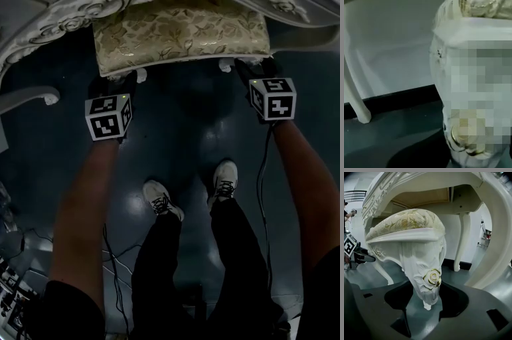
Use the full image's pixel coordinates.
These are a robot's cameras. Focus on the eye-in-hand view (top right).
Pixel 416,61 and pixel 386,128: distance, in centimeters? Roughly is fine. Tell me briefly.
In the real scene, pixel 416,61 and pixel 386,128 are separated by 33 cm, point to point.

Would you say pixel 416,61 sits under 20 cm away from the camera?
No

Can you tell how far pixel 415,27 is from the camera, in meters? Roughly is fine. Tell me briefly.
The distance between the lens and pixel 415,27 is 0.42 m.

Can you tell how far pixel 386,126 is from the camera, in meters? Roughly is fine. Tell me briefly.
The depth of pixel 386,126 is 0.51 m.

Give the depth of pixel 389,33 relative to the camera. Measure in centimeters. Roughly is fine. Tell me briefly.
The distance between the lens and pixel 389,33 is 42 cm.

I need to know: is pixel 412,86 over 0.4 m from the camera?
Yes

